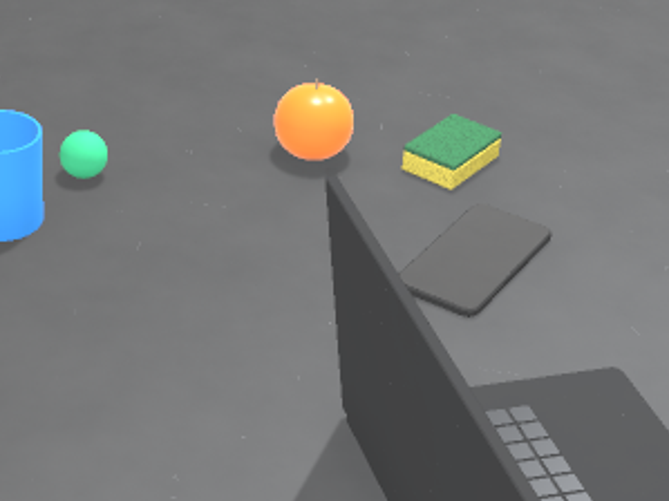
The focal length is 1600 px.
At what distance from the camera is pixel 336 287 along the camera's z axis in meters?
1.101

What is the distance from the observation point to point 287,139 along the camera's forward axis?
145.7 centimetres

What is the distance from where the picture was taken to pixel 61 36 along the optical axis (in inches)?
65.30

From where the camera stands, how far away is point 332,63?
165.5 centimetres

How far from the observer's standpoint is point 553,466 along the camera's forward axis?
3.722 ft

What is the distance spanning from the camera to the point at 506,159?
1.516m

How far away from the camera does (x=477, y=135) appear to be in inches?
58.90

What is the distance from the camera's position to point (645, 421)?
1187 millimetres

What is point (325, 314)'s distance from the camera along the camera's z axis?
128.4 cm
